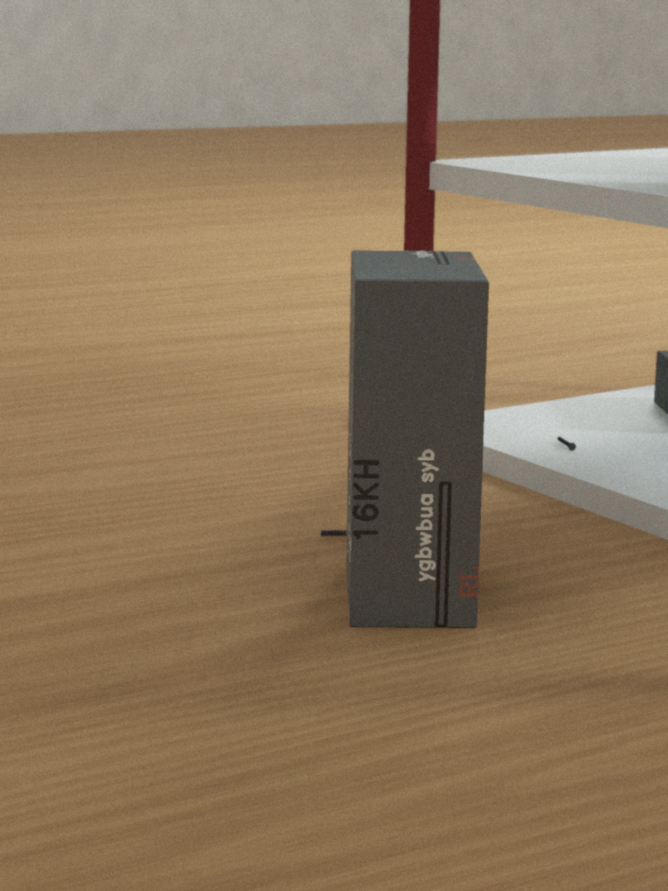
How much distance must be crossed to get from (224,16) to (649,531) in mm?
3013

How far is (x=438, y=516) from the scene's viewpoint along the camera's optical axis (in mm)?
814

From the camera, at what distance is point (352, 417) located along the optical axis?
0.805 m

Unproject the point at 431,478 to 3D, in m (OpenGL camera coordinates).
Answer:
(0.046, -0.016, -0.810)

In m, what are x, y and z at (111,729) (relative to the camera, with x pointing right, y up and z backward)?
(-0.091, -0.116, -0.711)

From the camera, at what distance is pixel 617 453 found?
108.3 cm

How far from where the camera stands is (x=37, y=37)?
3597 millimetres

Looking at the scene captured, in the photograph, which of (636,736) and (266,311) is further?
(266,311)

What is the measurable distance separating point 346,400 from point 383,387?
491 millimetres

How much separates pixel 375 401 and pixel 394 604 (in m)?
0.100

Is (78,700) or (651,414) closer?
(78,700)

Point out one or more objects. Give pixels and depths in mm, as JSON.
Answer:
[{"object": "box", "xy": [415, 438], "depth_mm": 805}]

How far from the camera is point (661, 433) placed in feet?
3.719

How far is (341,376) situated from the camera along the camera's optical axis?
1.371 metres

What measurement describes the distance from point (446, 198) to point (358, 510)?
5.921ft

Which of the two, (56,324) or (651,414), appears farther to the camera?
(56,324)

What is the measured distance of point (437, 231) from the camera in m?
2.218

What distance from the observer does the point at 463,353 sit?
0.795 meters
